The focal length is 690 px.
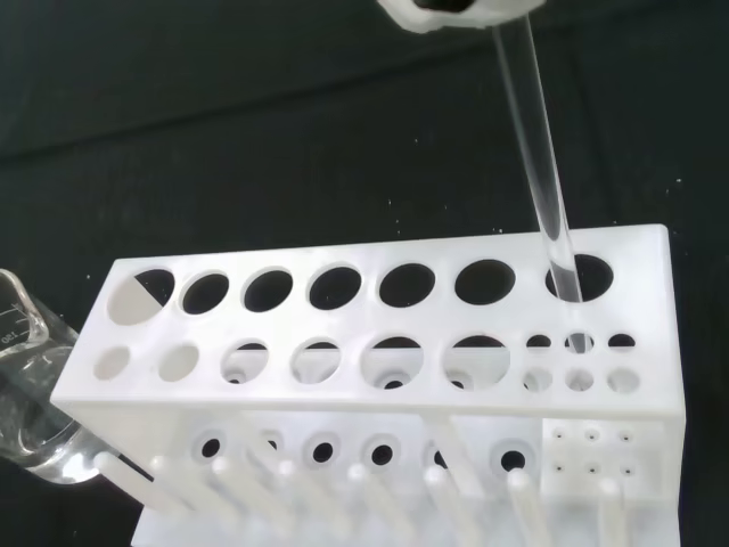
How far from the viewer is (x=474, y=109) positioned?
17.27 inches

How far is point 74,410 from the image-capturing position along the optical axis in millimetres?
283

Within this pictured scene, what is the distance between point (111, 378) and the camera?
27.9 cm

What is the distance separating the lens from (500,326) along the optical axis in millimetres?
233

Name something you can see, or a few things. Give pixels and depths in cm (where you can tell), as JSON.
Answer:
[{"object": "clear glass rod", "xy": [534, 139]}, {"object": "white test tube rack", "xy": [343, 331], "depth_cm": 25.1}]

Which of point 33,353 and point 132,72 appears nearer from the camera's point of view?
point 33,353

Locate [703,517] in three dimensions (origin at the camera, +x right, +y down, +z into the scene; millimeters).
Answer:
(127, 92, 265)

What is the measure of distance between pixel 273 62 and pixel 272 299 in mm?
307

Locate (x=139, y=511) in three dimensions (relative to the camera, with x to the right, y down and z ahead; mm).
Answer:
(-111, 115, 341)

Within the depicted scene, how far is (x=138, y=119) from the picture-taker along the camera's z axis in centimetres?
55.1

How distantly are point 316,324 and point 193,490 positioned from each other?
100mm

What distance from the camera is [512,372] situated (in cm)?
22.3

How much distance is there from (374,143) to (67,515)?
275 millimetres

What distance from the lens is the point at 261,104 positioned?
1.682 ft

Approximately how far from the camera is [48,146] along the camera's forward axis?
0.57 meters

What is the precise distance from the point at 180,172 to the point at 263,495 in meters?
0.27

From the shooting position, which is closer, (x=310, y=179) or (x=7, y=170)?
(x=310, y=179)
